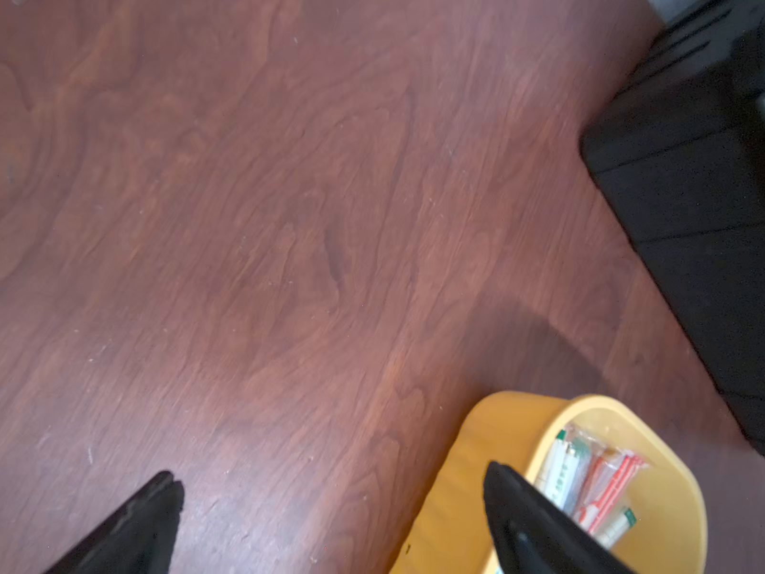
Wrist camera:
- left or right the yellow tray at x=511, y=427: right
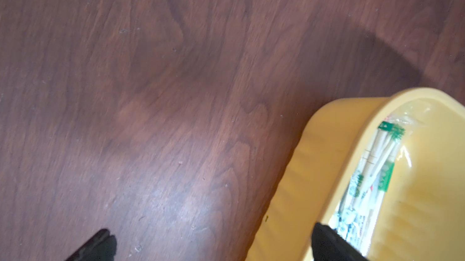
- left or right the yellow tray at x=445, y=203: right
